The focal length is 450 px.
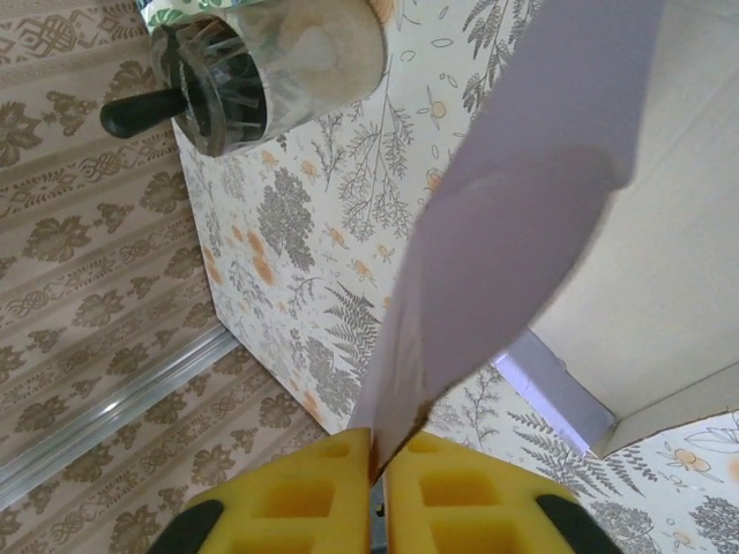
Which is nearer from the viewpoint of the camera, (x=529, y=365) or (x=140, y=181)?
(x=529, y=365)

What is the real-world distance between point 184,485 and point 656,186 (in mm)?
767

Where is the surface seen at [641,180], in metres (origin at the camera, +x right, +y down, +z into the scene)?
(0.119, -0.043, 0.199)

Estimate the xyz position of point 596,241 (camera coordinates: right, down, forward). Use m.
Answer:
(0.114, -0.018, 0.228)

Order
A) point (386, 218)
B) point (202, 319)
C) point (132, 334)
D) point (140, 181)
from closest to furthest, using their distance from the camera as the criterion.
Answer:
point (386, 218), point (140, 181), point (132, 334), point (202, 319)

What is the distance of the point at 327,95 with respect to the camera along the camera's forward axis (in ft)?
0.798

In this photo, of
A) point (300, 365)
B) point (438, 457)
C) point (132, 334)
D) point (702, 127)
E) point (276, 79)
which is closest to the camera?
point (438, 457)

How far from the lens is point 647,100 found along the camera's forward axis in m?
0.181

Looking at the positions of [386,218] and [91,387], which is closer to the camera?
[386,218]

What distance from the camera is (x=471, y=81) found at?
0.758 feet

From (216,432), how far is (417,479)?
79.1 cm

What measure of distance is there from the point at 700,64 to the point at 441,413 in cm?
34.3

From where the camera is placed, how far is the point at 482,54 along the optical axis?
8.65 inches

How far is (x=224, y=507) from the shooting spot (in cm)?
6.2

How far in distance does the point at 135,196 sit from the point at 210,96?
0.422 m

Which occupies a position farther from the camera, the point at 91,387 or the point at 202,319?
the point at 202,319

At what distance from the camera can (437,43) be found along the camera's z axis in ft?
0.765

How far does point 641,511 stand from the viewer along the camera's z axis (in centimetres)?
31.0

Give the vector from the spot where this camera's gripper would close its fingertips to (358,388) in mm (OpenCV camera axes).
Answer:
(-18, 97, 443)

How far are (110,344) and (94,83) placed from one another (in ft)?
1.310

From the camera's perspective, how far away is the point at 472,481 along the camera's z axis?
71 millimetres

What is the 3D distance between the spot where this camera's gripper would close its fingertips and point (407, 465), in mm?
22

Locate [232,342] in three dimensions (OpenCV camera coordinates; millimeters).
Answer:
(-271, 127, 870)

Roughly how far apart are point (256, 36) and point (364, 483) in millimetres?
205

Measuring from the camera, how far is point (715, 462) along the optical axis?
0.812 ft

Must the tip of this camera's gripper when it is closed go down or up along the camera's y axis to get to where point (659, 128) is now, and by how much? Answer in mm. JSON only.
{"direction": "up", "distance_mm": 96}

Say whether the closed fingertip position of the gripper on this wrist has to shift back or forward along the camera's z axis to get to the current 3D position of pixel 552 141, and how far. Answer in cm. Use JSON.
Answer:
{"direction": "forward", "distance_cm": 7.1}
